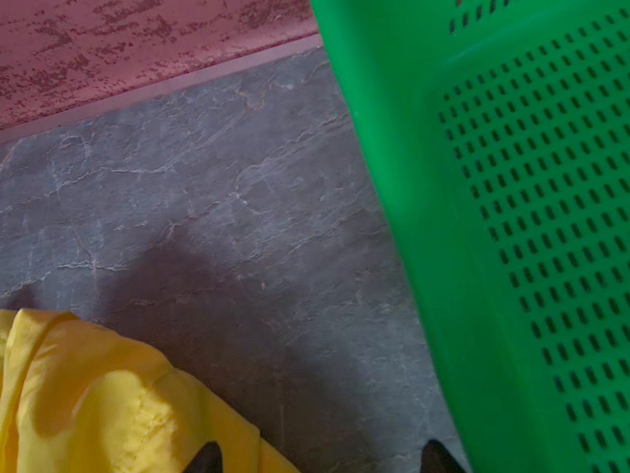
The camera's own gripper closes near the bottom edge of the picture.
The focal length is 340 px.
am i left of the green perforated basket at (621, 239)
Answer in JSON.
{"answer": true}
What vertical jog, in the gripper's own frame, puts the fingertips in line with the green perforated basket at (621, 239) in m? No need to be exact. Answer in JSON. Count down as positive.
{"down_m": -0.03}
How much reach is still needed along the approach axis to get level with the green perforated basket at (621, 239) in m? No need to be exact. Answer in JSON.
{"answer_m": 0.07}
